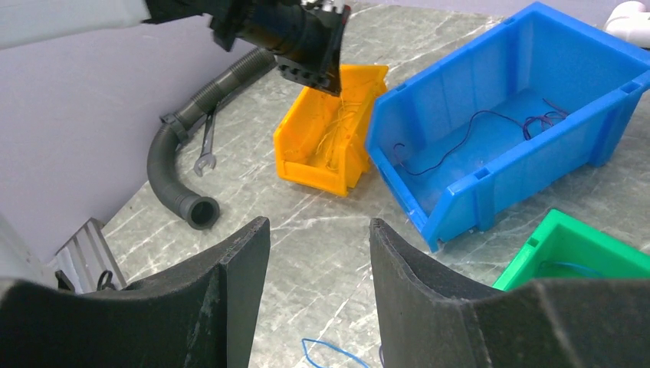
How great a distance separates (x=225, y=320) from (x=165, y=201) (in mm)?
528

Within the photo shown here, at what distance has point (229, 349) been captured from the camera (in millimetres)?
90

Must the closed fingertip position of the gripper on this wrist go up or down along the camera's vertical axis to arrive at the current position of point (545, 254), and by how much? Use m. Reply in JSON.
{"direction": "down", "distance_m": 0.045}

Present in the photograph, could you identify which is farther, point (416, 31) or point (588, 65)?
point (416, 31)

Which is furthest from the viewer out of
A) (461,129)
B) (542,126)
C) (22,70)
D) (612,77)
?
(22,70)

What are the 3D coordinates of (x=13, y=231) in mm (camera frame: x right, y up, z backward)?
(-330, -51, -342)

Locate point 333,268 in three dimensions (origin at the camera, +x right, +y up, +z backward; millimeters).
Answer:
(3, -106, -410)

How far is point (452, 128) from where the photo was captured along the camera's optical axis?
1.427ft

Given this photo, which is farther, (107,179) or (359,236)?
(107,179)

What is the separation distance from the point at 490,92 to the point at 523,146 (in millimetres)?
166

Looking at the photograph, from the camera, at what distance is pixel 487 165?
27.9 cm

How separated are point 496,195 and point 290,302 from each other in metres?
0.266

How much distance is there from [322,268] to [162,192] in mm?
324

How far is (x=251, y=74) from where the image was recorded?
0.695m

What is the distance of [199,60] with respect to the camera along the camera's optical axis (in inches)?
27.46

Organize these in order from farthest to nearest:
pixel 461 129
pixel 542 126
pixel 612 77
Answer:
pixel 461 129 → pixel 542 126 → pixel 612 77

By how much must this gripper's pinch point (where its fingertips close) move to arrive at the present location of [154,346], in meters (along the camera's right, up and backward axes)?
(-0.024, -0.009, 0.094)

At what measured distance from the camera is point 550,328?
0.101ft

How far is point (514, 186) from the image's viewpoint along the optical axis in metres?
0.321

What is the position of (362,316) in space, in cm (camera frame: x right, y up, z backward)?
(3.4, -14.8, -36.6)

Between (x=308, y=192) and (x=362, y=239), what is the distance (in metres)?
0.119

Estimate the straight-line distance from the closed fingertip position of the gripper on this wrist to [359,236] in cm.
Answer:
27.8

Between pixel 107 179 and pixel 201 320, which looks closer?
pixel 201 320

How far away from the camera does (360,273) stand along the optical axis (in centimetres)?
39.3

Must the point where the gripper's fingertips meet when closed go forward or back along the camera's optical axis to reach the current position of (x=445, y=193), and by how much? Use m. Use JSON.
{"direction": "forward", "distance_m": 0.136}

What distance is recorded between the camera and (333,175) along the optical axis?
42.7cm
